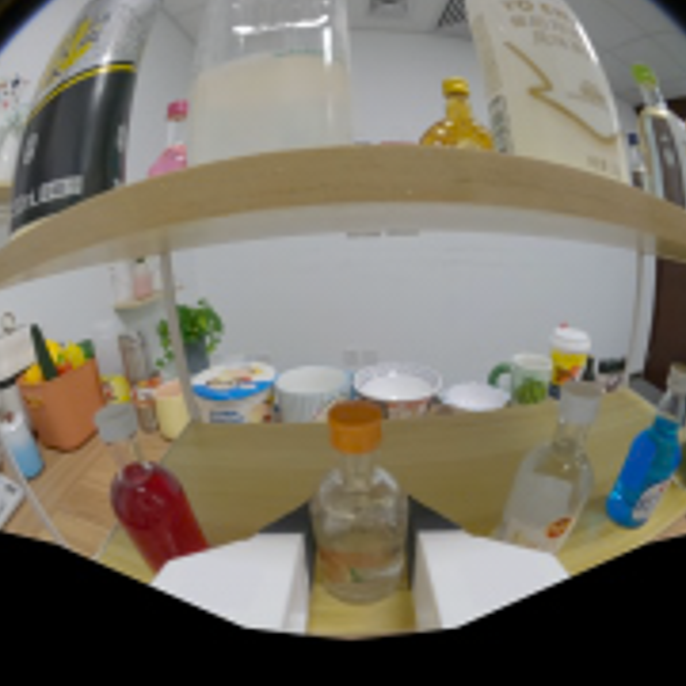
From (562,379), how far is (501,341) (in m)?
1.568

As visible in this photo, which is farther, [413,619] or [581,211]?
[413,619]

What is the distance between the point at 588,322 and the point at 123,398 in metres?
2.644

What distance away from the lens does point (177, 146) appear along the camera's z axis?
0.556ft

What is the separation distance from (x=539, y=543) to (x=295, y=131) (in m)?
0.177

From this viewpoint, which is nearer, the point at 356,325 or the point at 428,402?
the point at 428,402

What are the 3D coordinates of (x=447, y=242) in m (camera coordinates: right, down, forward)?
(0.610, -0.591, 1.820)

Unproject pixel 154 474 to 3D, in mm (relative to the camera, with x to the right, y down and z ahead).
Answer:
(-81, 57, 118)

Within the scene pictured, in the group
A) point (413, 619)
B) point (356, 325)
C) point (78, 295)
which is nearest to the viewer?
point (413, 619)

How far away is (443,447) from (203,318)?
1.213 meters

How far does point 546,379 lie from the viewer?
0.529 metres

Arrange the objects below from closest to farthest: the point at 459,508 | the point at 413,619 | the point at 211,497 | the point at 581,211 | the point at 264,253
the point at 581,211, the point at 413,619, the point at 459,508, the point at 211,497, the point at 264,253

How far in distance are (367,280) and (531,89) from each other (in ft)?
6.098

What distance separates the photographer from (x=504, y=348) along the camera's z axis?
2.011 metres

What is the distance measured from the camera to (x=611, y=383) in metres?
0.543

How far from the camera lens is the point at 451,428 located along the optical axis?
0.863 ft

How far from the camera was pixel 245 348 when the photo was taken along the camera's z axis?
6.648 ft

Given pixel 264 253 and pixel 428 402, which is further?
pixel 264 253

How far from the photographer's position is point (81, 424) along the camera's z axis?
482 mm

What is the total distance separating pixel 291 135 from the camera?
0.238 ft

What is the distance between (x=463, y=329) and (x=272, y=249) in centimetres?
124.8

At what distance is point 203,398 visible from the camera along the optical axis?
0.486 meters

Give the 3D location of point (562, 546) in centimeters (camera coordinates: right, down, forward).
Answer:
(12.0, 11.3, 12.6)
